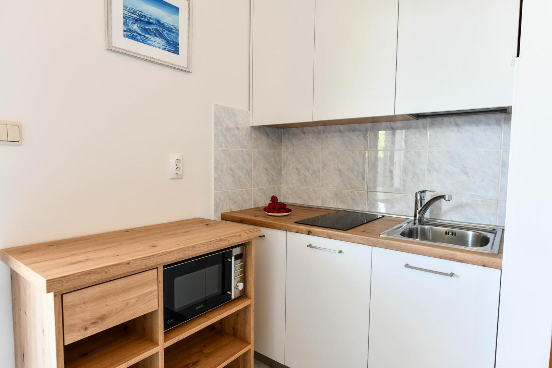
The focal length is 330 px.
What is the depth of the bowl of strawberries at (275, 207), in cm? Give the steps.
Endpoints: (270, 197), (290, 213)
Physical size ≈ 15.9 cm
Size in pixels = √((290 - 270)² + (213 - 197)²) = 26 px
Depth = focal length · physical size / size in pixels = 330 · 15.9 / 26 = 201.8 cm
